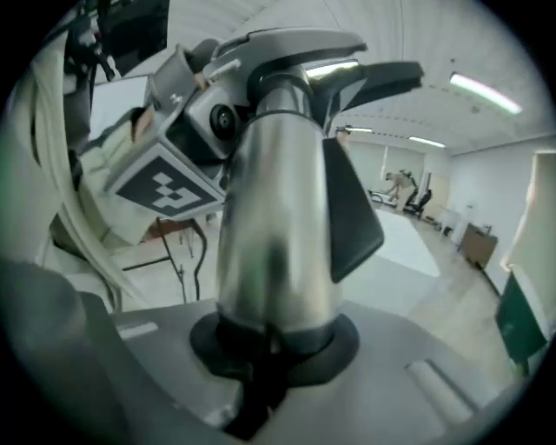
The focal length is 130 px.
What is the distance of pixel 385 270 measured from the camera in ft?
2.291

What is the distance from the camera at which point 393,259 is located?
2.184 feet

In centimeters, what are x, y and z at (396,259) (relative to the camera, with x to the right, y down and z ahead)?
(76.0, 24.2, 66.4)

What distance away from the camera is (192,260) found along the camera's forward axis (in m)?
1.303

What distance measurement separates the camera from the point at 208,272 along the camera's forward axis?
118.6cm

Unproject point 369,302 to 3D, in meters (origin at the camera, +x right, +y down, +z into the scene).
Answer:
(0.716, 0.635, 0.823)

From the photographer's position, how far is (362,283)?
32.39 inches

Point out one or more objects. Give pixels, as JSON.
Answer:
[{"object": "silver wand", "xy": [274, 227]}]

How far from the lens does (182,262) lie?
1.252 metres

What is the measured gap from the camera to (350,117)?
10.539 feet

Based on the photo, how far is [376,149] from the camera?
4.266m
